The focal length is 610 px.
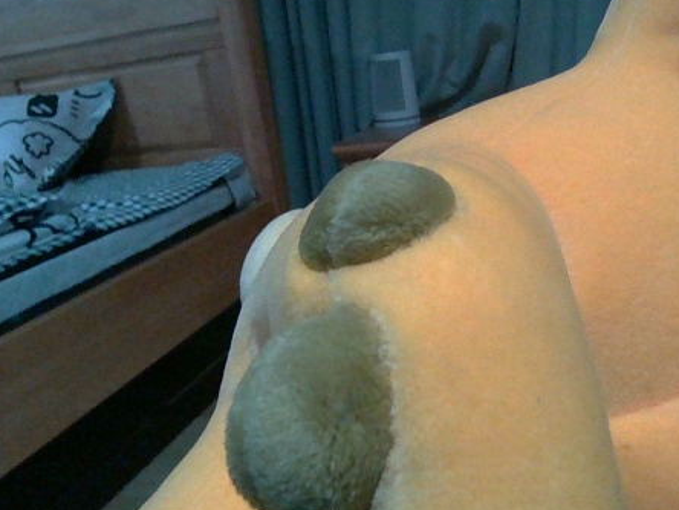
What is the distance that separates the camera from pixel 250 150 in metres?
1.313

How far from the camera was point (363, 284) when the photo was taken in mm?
70

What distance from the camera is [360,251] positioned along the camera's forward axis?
0.233ft

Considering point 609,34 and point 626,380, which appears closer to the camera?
point 626,380

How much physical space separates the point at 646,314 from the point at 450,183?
0.168 feet

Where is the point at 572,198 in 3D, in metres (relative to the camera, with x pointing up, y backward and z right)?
(0.011, -0.110, 0.043)

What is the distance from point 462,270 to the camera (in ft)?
0.225

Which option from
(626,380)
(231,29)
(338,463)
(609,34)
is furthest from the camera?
(231,29)

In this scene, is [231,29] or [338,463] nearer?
[338,463]

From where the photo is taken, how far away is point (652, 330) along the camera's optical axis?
4.03 inches

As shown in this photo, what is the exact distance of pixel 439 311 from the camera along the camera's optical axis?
66mm

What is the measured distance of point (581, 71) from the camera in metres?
0.145

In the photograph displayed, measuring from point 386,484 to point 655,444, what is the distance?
0.183ft

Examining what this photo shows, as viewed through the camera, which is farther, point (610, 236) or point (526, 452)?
point (610, 236)

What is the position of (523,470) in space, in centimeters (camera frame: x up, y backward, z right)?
(-2.2, -6.0, 1.9)

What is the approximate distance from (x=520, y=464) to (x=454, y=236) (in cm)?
2.6

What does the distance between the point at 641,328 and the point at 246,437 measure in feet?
0.244

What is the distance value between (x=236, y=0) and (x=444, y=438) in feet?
4.231

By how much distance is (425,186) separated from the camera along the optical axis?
0.243 ft

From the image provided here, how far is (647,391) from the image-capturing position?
0.101 metres

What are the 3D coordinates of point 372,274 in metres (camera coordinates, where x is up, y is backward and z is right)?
(-0.002, -0.070, 0.004)

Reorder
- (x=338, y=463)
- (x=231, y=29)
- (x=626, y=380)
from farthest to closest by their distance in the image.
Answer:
(x=231, y=29) > (x=626, y=380) > (x=338, y=463)

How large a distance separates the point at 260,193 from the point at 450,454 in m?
1.288
